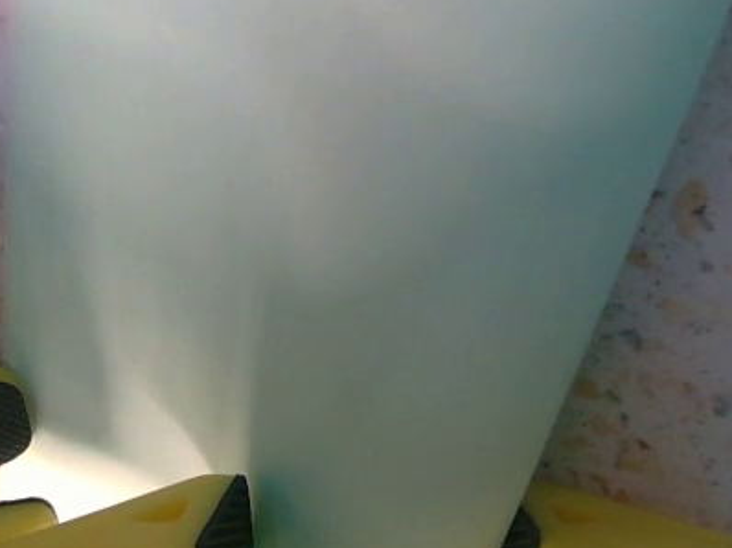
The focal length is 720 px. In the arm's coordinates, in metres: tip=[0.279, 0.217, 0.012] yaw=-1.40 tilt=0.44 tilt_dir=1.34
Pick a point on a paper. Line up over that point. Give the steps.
Paper: pixel (372, 125)
Where the gripper would land: (366, 510)
Error right in the picture ≈ 0.000 m
Error up in the picture ≈ 0.050 m
Picture right, in the arm's axes = (cos(yaw), sin(yaw)) = (cos(-1.40), sin(-1.40)) = (0.170, -0.985)
Picture up, in the arm's axes = (-sin(yaw), cos(yaw)) = (0.985, 0.170)
Move = error right × picture right + error up × picture up = 0.000 × (0.170, -0.985) + 0.050 × (0.985, 0.170) = (0.049, 0.009) m
Target = tip + move = (0.279, 0.217) + (0.049, 0.009) = (0.328, 0.226) m
Distance to move = √(0.049² + 0.009²) = 0.050 m
Lined up before the move (within 0.02 m)? 0.050 ≥ 0.02, so no
